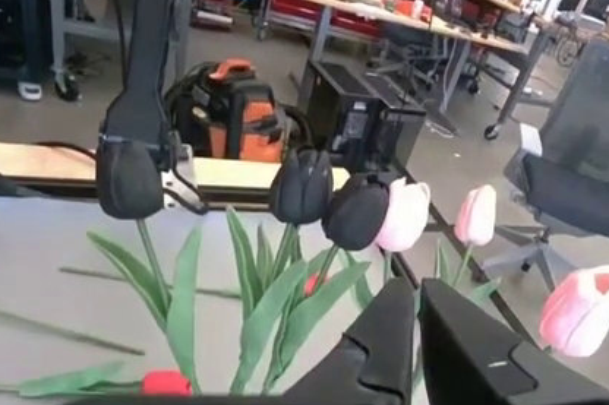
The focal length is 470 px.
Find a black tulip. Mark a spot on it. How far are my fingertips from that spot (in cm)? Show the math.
Where the fingertips would meet: pixel (415, 292), depth ≈ 10.9 cm
Black tulip: pixel (300, 187), depth ≈ 26.1 cm
Ahead = object depth - fingertip depth = 26.1 - 10.9 = 15.2 cm
Right of the fingertips ≈ -4.8 cm
Down from the fingertips ≈ -3.2 cm
Distance = sqrt(ahead^2 + right^2 + down^2) = sqrt(15.2^2 + (-4.8)^2 + (-3.2)^2) = 16.3 cm
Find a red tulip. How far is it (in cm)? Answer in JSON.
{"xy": [157, 377], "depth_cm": 45.5}
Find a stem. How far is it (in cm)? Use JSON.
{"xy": [56, 331], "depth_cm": 49.1}
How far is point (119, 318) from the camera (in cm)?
52.7
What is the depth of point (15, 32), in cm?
234.8
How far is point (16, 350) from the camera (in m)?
0.46
